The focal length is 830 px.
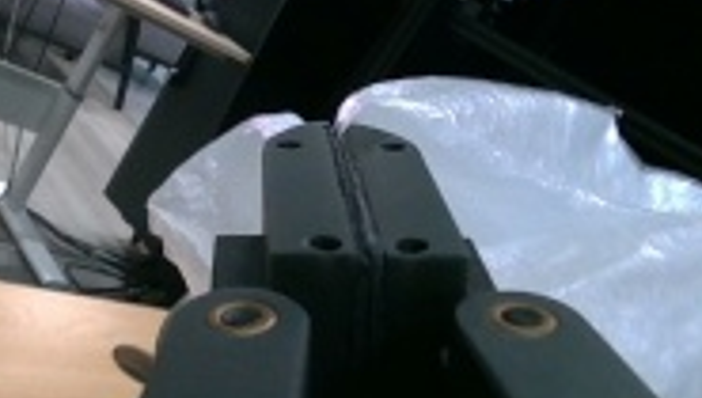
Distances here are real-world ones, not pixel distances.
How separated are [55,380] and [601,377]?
50.5cm

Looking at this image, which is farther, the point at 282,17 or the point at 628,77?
the point at 282,17

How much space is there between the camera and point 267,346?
0.237ft

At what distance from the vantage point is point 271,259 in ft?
0.285

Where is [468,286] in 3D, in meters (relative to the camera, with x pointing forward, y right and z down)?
(0.090, 0.012, 0.009)

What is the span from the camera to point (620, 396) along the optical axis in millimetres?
67

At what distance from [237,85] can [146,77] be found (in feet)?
7.913

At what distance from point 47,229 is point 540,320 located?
2.292 m

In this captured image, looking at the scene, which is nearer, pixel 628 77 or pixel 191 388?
pixel 191 388

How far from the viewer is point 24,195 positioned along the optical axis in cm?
211.9

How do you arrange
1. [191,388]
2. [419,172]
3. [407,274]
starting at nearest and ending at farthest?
[191,388] < [407,274] < [419,172]

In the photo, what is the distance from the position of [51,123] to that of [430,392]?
2134 mm

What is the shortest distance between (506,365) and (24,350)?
516 millimetres

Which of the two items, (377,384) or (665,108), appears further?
(665,108)

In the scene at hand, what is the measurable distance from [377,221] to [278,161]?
0.023 meters

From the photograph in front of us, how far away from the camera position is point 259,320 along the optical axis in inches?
3.06

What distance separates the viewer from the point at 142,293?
2146 mm

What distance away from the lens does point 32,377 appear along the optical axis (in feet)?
1.655

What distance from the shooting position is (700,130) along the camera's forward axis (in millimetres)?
1376

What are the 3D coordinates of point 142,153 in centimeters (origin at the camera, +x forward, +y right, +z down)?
(229.1, -59.1, -12.8)

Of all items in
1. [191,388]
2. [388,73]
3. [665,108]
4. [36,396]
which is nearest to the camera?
[191,388]

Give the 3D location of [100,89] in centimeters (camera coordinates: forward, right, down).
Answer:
(385.6, -119.6, -52.4)

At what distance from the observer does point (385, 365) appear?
3.55 inches
